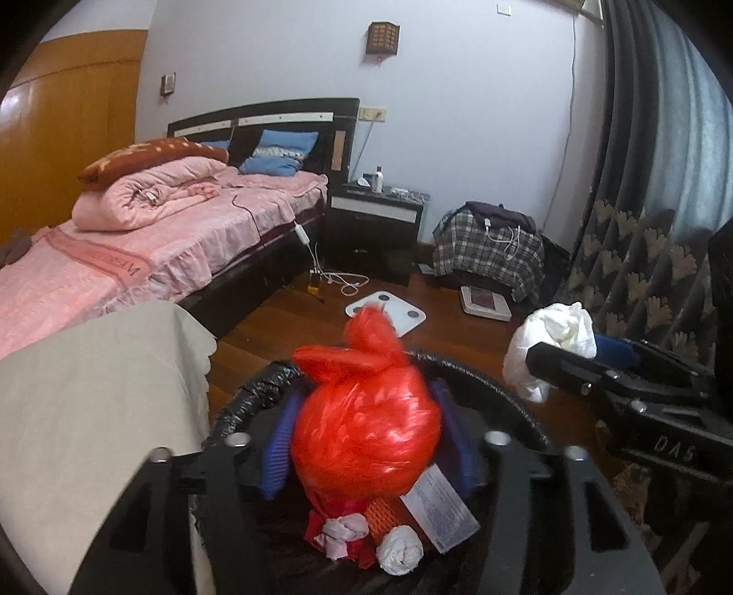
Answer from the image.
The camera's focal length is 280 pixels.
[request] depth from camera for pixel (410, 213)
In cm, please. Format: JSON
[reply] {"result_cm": 129.6}
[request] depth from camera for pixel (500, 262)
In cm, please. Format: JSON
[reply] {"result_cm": 137.4}
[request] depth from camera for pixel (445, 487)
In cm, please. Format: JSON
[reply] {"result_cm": 25.8}
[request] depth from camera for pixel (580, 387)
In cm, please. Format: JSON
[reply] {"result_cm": 9.0}
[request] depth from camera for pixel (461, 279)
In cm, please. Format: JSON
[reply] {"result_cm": 150.8}
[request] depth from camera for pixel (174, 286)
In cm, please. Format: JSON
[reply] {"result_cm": 74.3}
